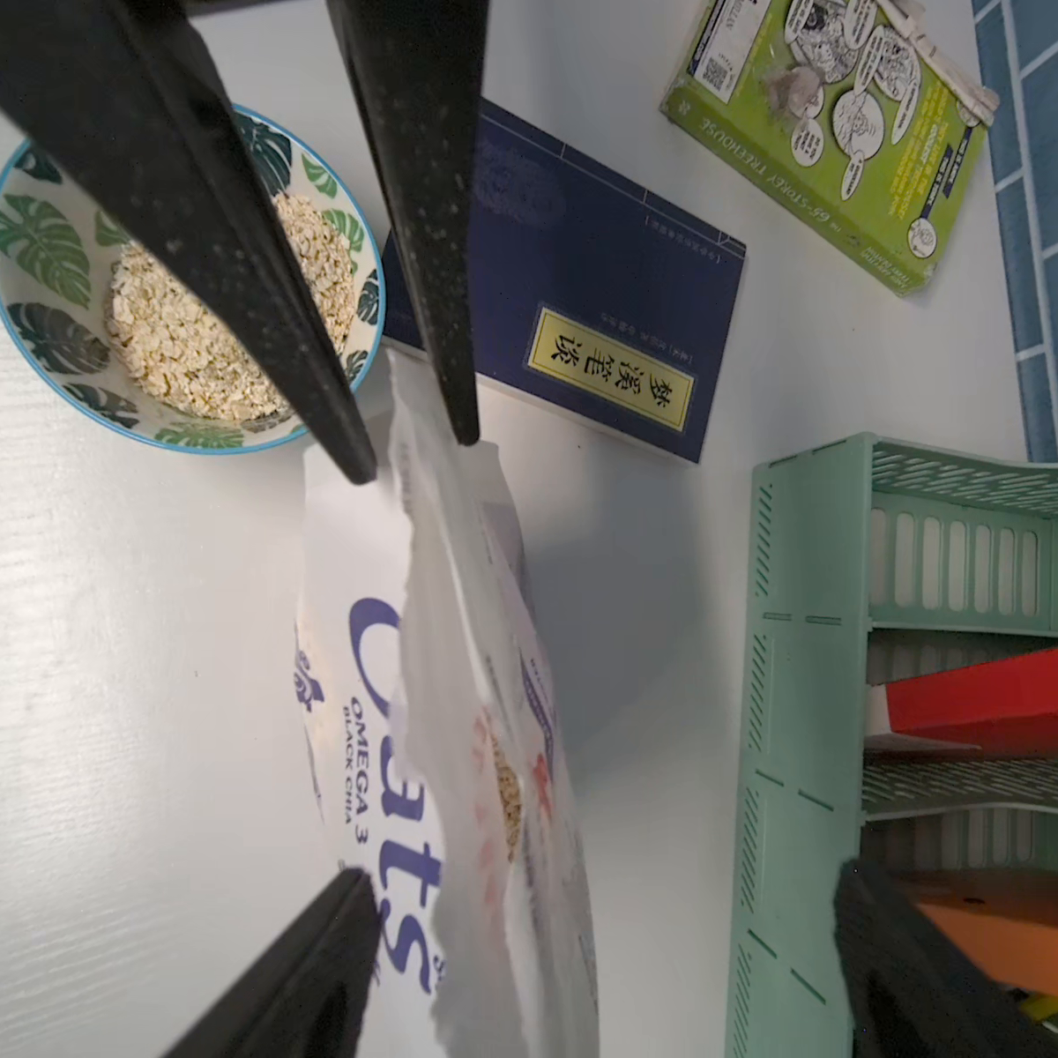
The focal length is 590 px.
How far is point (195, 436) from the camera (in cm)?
22.4
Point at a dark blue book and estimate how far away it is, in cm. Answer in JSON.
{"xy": [602, 277], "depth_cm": 33.1}
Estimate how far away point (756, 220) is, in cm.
37.5
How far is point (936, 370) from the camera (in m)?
0.42
